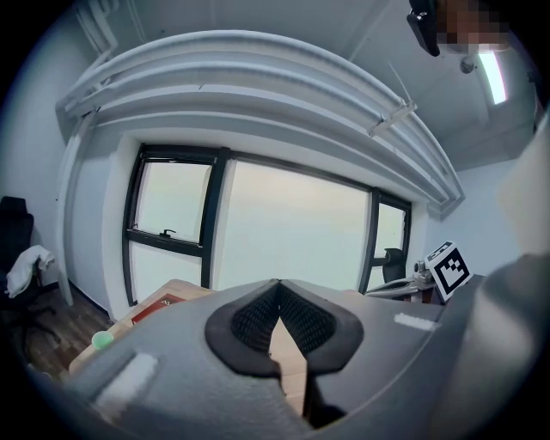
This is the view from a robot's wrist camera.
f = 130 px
[request] Find the distance between point column 265, row 260 and the camera.
[reply] 113.2 centimetres
[request] Guess how far point column 253, row 155 is from the lens.
[reply] 107.8 centimetres
[request] What distance separates point column 247, row 222 from point column 253, row 155?
[reply] 59.9 centimetres
[request] Distance from camera to point column 345, row 180 minus distance to point column 170, row 168: what is it?
[reply] 27.2 centimetres
[request] Determine whether point column 217, row 235 is positioned farther from the camera than point column 315, row 149.
[reply] yes
[request] Compute the depth of point column 247, row 222 in camera coordinates.
[reply] 111.0 centimetres
